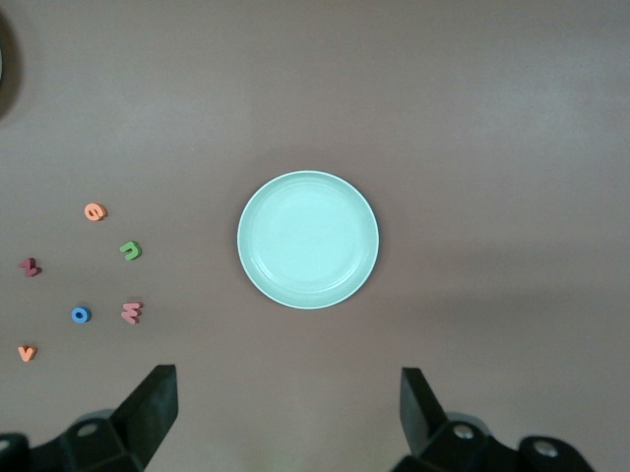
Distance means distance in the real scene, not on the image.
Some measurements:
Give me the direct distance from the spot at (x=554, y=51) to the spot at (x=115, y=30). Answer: 0.594 m
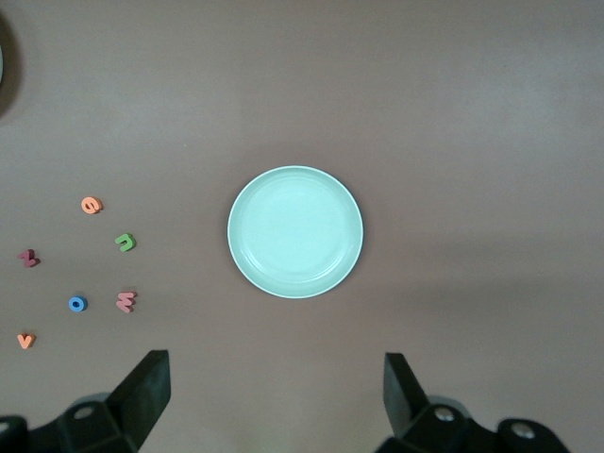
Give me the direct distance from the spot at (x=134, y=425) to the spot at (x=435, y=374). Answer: 0.573 m
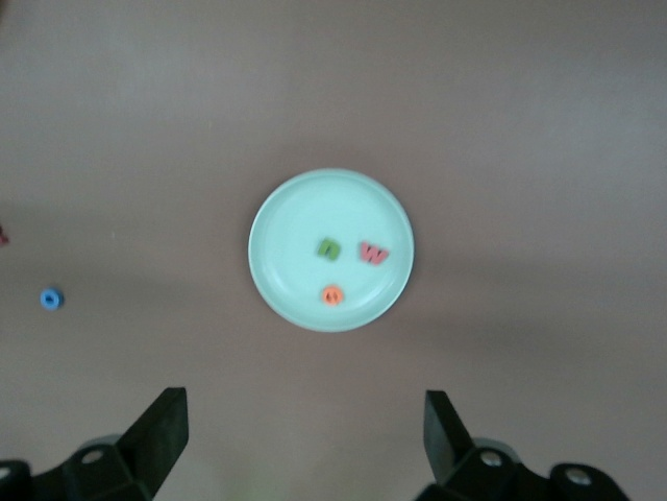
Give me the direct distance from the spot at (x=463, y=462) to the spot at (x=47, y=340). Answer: 0.616 m
